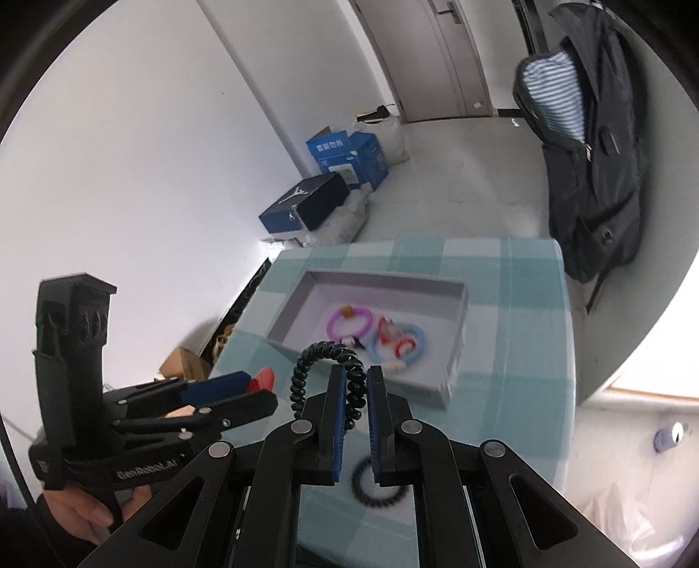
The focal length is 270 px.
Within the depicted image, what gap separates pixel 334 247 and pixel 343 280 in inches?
5.52

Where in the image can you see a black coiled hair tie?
(325, 369)

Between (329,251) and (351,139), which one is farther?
(351,139)

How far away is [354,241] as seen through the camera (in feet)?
3.77

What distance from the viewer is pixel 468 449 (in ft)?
0.23

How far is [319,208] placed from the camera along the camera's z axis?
106.2cm

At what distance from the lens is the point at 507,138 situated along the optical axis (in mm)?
1313

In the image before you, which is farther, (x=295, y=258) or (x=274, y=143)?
(x=274, y=143)

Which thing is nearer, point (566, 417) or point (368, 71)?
point (566, 417)

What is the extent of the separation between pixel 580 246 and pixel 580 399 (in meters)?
0.39

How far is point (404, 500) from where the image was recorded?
178 millimetres

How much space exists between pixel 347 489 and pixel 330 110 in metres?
1.82

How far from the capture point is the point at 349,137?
3.839 ft

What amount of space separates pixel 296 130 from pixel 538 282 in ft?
4.69

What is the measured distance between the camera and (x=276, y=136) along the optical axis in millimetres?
1104

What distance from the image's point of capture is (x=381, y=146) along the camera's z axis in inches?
53.49

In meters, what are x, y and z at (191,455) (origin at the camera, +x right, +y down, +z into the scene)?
(-0.072, 0.067, 0.088)

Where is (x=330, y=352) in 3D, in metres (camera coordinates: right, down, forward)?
(-0.014, 0.026, 0.137)
